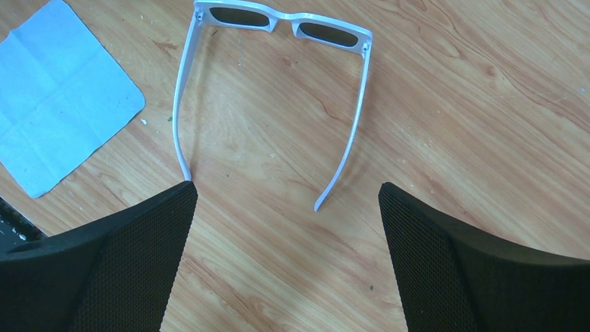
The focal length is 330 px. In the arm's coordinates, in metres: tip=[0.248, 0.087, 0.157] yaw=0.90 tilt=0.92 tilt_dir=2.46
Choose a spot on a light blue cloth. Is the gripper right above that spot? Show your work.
Light blue cloth: pixel (61, 97)
Spot straight below the gripper: (291, 178)
Offset right in the picture ≈ -0.213 m
Offset up in the picture ≈ 0.074 m
Picture right, in the arm's axes = (cos(yaw), sin(yaw)) = (cos(0.90), sin(0.90)) = (0.622, 0.783)
Picture up, in the arm's axes = (-sin(yaw), cos(yaw)) = (-0.783, 0.622)
Move = offset right · picture right + offset up · picture up = -0.213 · (0.622, 0.783) + 0.074 · (-0.783, 0.622) = (-0.190, -0.121) m
New position = tip + move = (0.248, 0.087) + (-0.190, -0.121) = (0.058, -0.034) m
Distance to move = √((-0.190)² + (-0.121)²) = 0.225 m
Lined up (within 0.02 m)? 0.225 ≥ 0.02, so no
